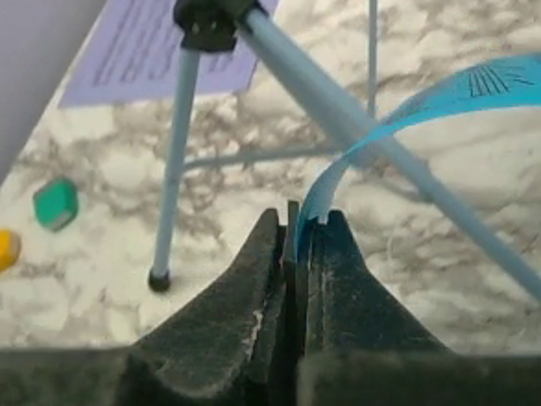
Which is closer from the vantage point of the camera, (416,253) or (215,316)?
(215,316)

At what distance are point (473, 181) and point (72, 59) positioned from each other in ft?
2.149

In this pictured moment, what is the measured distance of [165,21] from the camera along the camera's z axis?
2.928ft

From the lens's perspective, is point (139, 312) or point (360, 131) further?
point (139, 312)

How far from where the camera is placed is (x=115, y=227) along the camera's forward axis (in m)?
0.758

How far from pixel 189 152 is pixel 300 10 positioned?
0.194m

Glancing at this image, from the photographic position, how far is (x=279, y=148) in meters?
0.688

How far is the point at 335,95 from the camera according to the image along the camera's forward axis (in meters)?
0.421

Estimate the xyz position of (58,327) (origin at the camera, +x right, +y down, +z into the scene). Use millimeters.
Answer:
(-203, 118, 734)

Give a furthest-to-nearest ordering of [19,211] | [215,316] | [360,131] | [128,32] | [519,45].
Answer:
[128,32] → [19,211] → [519,45] → [360,131] → [215,316]

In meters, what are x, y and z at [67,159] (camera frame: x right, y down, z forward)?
(-0.233, -0.052, 0.858)

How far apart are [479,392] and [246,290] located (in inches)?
2.67

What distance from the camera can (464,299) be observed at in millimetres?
523

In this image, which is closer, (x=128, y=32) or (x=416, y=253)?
(x=416, y=253)

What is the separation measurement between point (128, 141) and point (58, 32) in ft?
0.898

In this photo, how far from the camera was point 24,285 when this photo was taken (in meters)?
0.790

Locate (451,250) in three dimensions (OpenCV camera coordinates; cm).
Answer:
(13.8, 3.5, 54.7)

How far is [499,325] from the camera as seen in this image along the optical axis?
1.642 feet

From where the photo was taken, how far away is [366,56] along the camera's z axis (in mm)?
688

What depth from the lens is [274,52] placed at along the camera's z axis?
1.371 feet

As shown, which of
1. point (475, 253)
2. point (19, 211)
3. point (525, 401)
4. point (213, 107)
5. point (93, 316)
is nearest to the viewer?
point (525, 401)

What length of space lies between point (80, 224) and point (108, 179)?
5.5 cm

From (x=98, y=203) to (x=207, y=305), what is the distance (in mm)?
715
